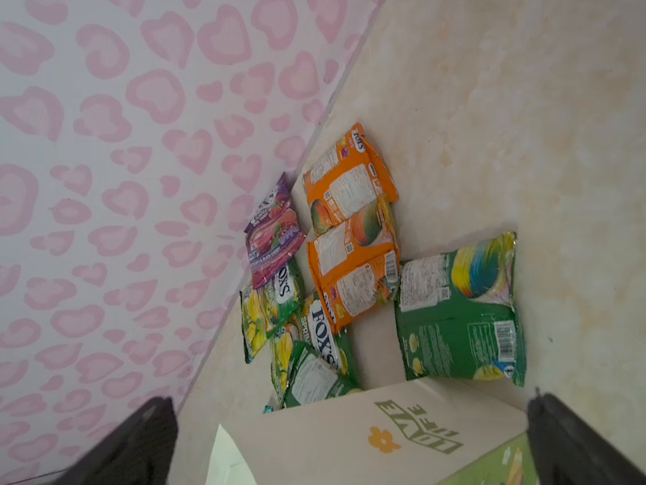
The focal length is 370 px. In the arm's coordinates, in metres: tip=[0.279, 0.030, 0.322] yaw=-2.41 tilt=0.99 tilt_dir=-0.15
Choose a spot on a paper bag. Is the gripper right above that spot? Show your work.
Paper bag: at (331, 465)
Going straight down, the gripper lands at: (605, 342)
Error right in the image ≈ -0.107 m
Error up in the image ≈ -0.060 m
Image right, in the arm's axes = (cos(yaw), sin(yaw)) = (cos(-2.41), sin(-2.41)) = (-0.744, -0.668)
Image up, in the arm's axes = (-sin(yaw), cos(yaw)) = (0.668, -0.744)
Move = error right × image right + error up × image up = -0.107 × (-0.744, -0.668) + (-0.060) × (0.668, -0.744) = (0.040, 0.116) m
New position = tip + move = (0.279, 0.030) + (0.040, 0.116) = (0.319, 0.146) m
Distance to move = √(0.040² + 0.116²) = 0.123 m
Lined up (within 0.02 m)? 0.123 ≥ 0.02, so no
